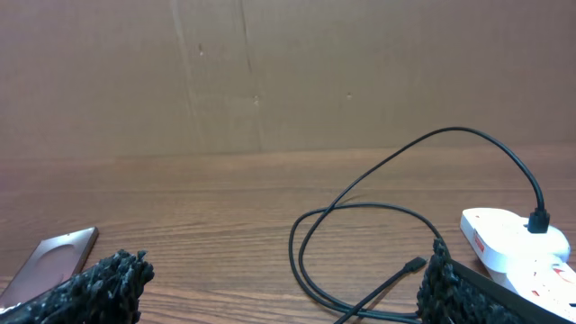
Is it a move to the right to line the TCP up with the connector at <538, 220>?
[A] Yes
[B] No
A
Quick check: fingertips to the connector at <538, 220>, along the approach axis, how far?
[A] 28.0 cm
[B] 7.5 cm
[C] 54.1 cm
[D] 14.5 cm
D
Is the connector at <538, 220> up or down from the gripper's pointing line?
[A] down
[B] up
A
